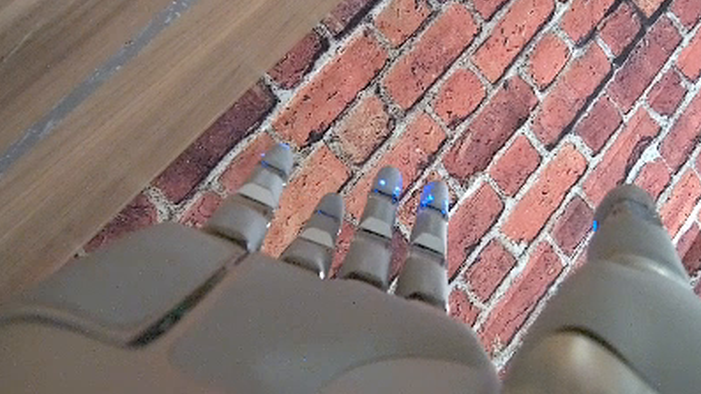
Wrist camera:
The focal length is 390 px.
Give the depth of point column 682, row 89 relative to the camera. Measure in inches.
25 in.
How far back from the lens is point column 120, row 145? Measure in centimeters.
38 cm.
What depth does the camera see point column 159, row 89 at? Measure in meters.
0.35 m.
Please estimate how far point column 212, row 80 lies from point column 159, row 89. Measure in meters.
0.08 m.
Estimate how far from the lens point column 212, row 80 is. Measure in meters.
0.43 m.
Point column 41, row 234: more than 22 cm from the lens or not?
Yes.
